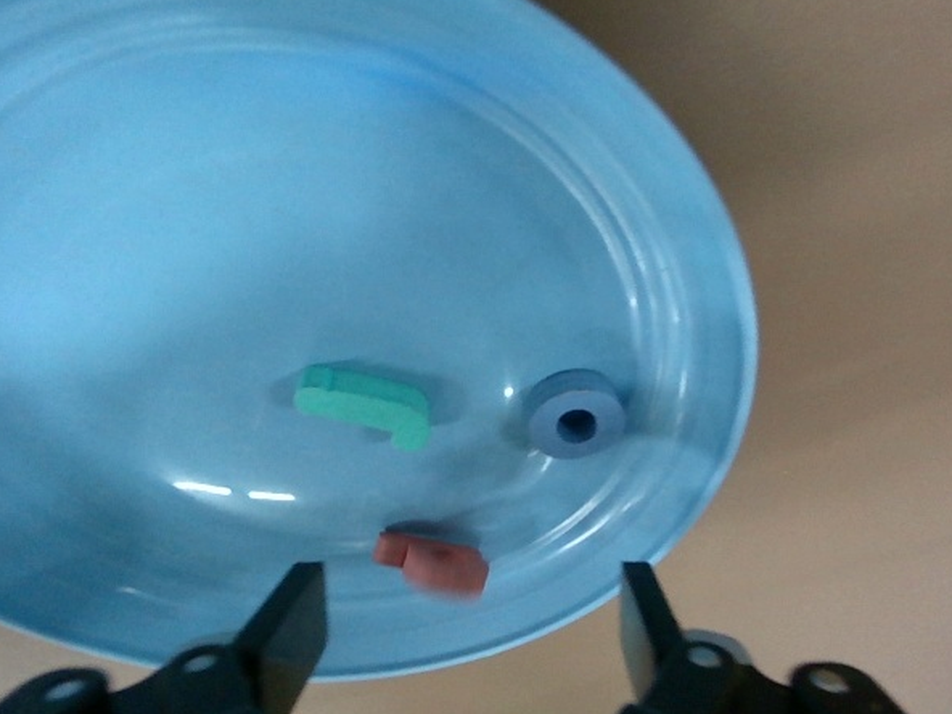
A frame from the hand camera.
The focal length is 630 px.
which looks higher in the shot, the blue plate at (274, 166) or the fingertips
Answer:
The blue plate at (274, 166).
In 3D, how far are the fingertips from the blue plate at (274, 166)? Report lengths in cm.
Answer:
11.3 cm.
